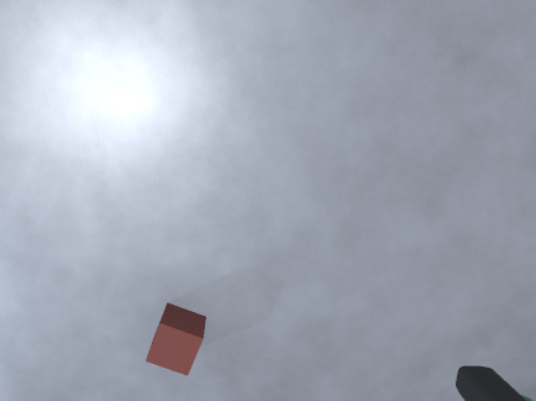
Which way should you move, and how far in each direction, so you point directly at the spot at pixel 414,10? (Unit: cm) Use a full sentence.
The in-plane displacement between the gripper axis and the spot at pixel 414,10 amounts to 11.8 cm to the right and 9.9 cm up.
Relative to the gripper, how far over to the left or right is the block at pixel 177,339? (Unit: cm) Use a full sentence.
For the fingers to line up with the block at pixel 177,339, the hand should shift 3.2 cm to the left.
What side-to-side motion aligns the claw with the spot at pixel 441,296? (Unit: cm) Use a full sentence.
The arm's lateral step to align the jaws with the spot at pixel 441,296 is 15.8 cm to the right.
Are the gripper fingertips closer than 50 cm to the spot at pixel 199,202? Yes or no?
Yes.
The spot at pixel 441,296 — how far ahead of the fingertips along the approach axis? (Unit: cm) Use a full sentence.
The forward offset of the spot at pixel 441,296 from the gripper's fingertips along the approach axis is 20.3 cm.
